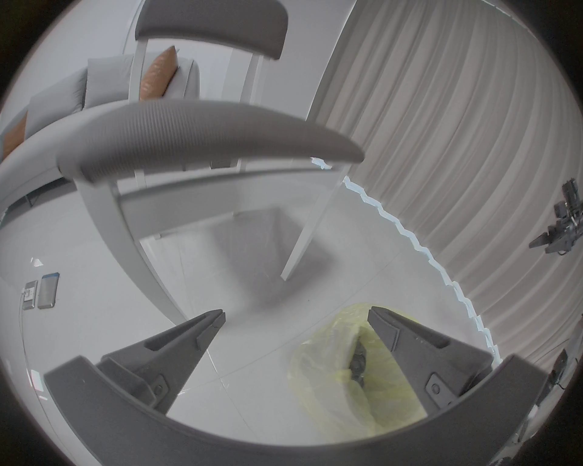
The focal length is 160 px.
pixel column 302, row 96 range from camera ... 57.1 inches
measured depth of pixel column 379, row 369 ... 11.2 inches
farther from viewpoint pixel column 286, row 193 vs pixel column 407, row 262 ... Pixel column 407, row 262
true distance pixel column 280, row 304 to pixel column 305, row 321 ... 3.7 inches
deeper of pixel column 160, row 196 and pixel column 305, row 321 ... Pixel column 305, row 321
pixel column 280, row 304 depth (from camera) ... 18.4 inches
pixel column 379, row 369 distance from pixel column 407, row 262 ... 31.6 inches
